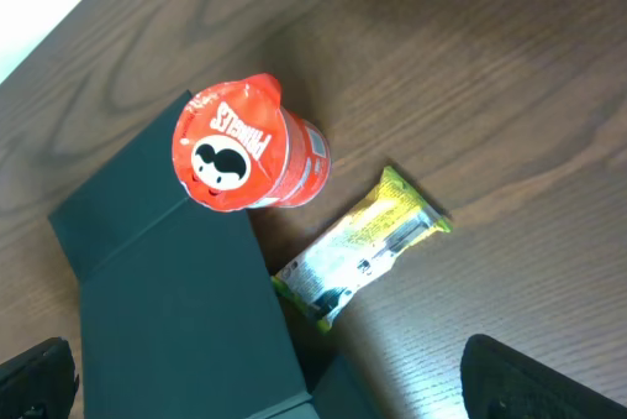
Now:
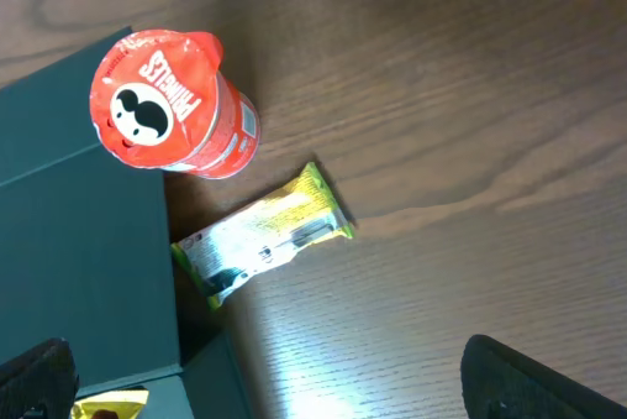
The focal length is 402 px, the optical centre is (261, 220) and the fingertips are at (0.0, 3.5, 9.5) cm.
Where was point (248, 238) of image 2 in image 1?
[343, 255]
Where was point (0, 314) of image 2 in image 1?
[135, 374]
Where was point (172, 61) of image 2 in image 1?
[236, 108]
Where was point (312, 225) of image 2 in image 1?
[405, 227]
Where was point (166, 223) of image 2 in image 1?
[261, 258]
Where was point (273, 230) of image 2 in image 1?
[366, 242]
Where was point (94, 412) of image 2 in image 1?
out of view
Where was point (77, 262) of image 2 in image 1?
[190, 312]
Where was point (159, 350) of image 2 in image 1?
[283, 382]
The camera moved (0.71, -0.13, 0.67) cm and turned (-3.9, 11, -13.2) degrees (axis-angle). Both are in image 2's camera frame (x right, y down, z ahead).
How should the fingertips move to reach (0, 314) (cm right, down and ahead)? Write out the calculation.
Match in image 1: (135, 374)
Lens distortion: small, but the parallax is too slight for a reliable depth
Depth ≈ 28.1 cm
Right of the camera ≈ -18.5 cm
Down from the camera ≈ 6.7 cm
Offset = (right, down, depth) − fingertips = (-18.5, 6.7, 28.1) − (0.0, 3.5, 9.5) = (-18.5, 3.2, 18.6) cm
Would closing now pinch that exact spot? no
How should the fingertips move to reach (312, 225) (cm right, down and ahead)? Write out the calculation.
Match in image 1: (405, 227)
Lens distortion: small
Corrected for the turn = (405, 227) rotated by (3.9, -11, 13.2) degrees = (321, 223)
Shift in x = 321 − 312 = 9 px, too small to triangulate
Depth ≈ 26.1 cm
Right of the camera = (x − centre x) × depth / focal length = (312 − 261) × 26.1 / 402 = 3.3 cm
Down from the camera = (y − centre y) × depth / focal length = (225 − 220) × 26.1 / 402 = 0.3 cm
Offset = (right, down, depth) − fingertips = (3.3, 0.3, 26.1) − (0.0, 3.5, 9.5) = (3.3, -3.2, 16.6) cm
Would closing now pinch that exact spot? no
